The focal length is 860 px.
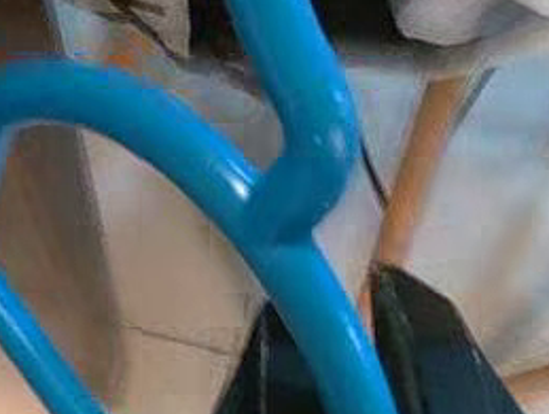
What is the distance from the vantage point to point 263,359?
8.0cm

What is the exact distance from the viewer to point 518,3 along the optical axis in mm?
366

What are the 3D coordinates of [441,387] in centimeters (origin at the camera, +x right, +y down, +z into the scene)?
(1.5, 1.6, 7.9)

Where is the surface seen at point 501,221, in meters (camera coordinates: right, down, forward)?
(0.232, 0.014, 0.880)

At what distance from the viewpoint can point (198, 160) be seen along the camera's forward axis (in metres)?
0.074

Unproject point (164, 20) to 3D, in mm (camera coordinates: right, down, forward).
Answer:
(-56, -95, 433)

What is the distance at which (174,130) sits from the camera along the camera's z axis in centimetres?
7.6

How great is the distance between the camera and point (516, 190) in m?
0.896

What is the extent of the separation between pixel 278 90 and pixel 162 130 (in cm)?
1.4

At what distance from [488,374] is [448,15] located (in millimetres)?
315

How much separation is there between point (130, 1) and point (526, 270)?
56.1 centimetres

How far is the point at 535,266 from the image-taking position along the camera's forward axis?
2.836ft

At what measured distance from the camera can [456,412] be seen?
77 mm

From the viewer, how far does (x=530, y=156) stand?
91.4 centimetres

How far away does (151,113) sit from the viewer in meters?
0.078
